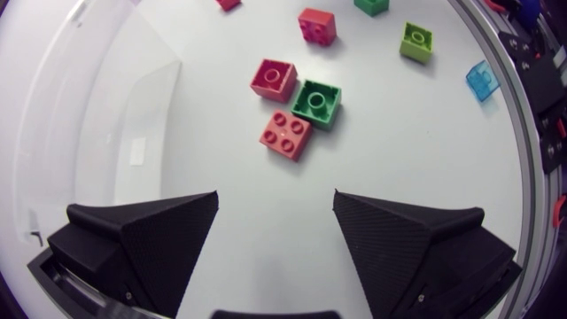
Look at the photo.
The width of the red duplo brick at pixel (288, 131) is 4cm.
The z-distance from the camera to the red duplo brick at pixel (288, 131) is 16cm.
